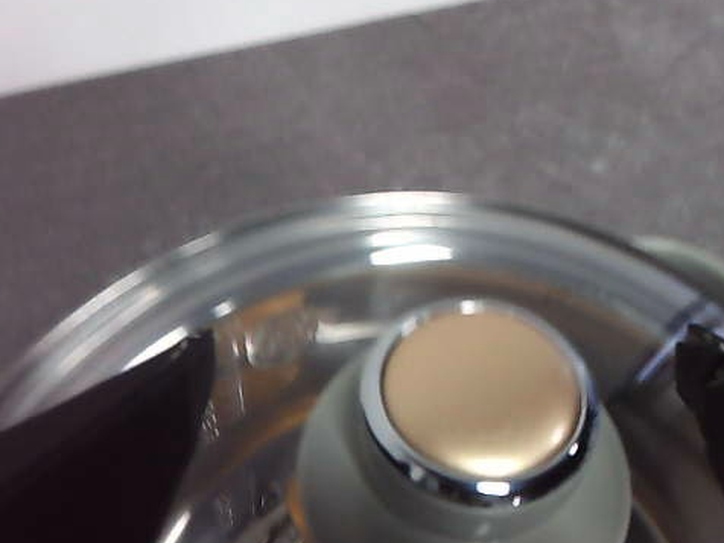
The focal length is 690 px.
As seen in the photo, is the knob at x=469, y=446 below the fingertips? yes
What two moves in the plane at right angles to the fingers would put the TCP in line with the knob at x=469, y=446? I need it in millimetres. right: 4; down: 15
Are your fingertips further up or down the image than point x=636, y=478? up
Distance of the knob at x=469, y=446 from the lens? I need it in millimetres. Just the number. 129
